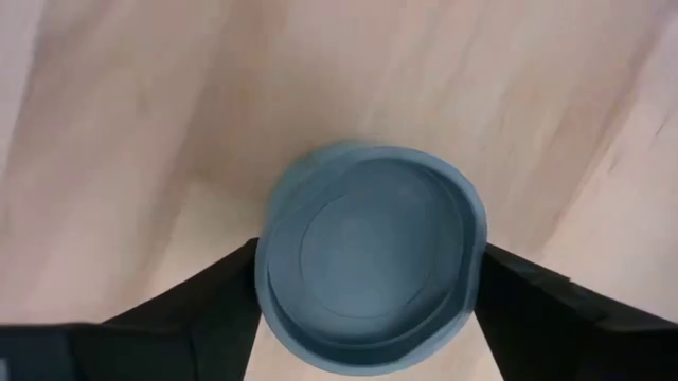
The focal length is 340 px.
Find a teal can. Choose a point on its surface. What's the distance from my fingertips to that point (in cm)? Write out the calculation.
Where the fingertips would meet: pixel (371, 249), depth ≈ 10.9 cm
Teal can: pixel (369, 257), depth ≈ 10.3 cm
Ahead = object depth - fingertip depth = 10.3 - 10.9 = -0.6 cm
Right of the fingertips ≈ -0.1 cm
Down from the fingertips ≈ 0.1 cm
Total distance = √(ahead² + right² + down²) = √((-0.6)² + (-0.1)² + 0.1²) = 0.6 cm
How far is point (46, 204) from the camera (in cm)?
10.4
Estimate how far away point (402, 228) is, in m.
0.10
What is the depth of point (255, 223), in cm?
11.4
